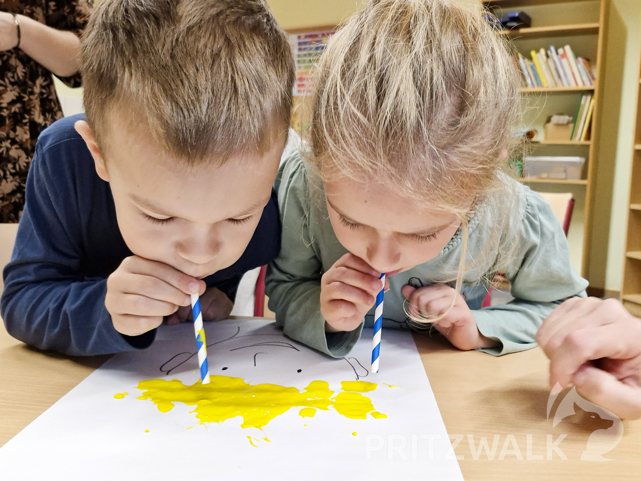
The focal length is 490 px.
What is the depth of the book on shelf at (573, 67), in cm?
262.7
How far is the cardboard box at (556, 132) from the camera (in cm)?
273.6
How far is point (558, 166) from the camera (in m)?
2.725
